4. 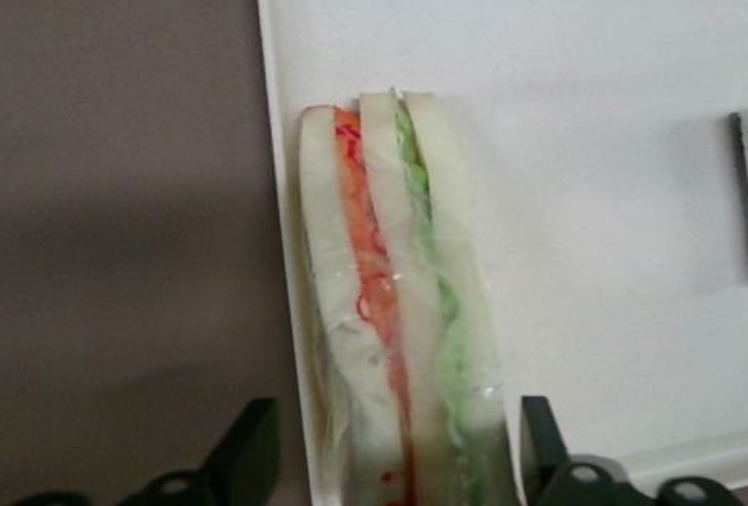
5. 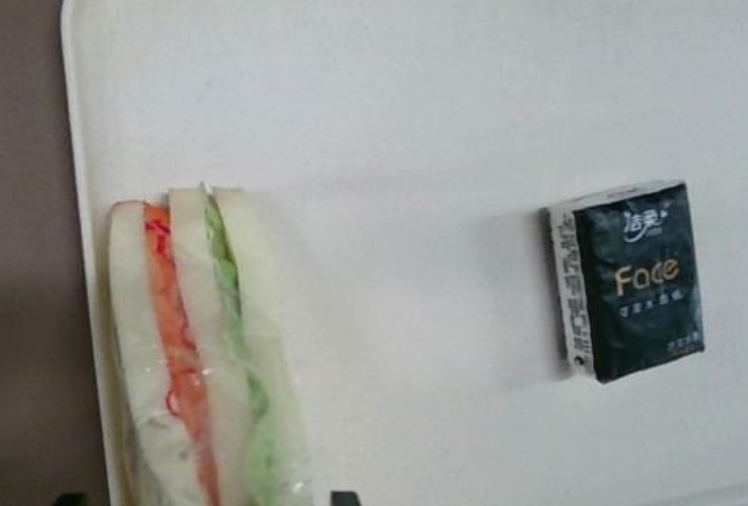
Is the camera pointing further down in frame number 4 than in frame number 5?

yes

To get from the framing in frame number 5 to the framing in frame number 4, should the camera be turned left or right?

left

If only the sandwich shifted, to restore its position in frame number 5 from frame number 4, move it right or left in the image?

left

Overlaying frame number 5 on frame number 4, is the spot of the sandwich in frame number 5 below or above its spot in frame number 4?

below

